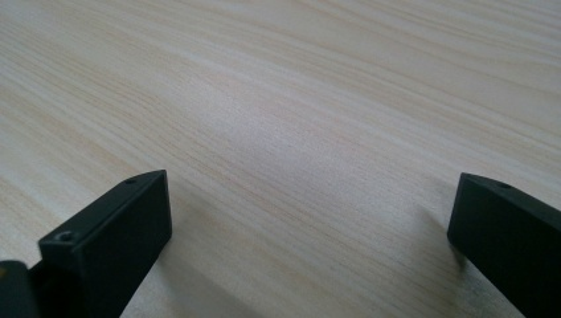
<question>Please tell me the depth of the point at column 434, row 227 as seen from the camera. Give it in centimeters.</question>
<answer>about 10.1cm</answer>
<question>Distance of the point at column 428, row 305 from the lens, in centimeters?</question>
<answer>about 9.1cm</answer>
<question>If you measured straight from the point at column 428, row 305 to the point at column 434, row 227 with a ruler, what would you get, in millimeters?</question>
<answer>about 26mm</answer>
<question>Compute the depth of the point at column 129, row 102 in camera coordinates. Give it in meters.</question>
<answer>about 0.123m</answer>
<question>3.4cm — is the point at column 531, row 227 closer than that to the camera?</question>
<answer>no</answer>
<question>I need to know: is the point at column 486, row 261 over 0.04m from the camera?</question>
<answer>yes</answer>
